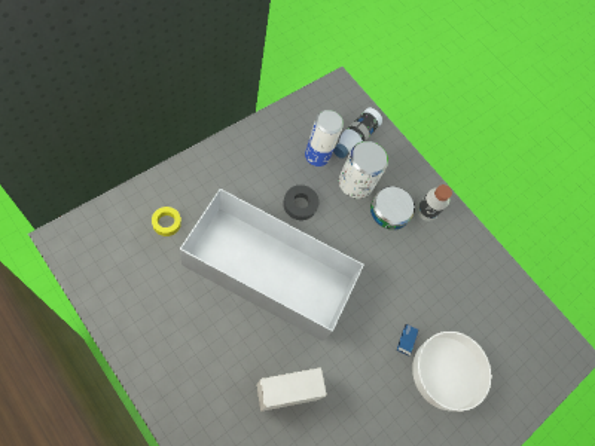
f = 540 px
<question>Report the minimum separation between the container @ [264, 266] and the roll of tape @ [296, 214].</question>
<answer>0.053 m</answer>
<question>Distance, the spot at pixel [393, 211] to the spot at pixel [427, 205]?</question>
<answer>0.068 m</answer>
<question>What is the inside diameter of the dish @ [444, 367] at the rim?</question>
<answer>0.129 m</answer>
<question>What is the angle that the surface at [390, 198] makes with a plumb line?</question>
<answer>90 degrees</answer>
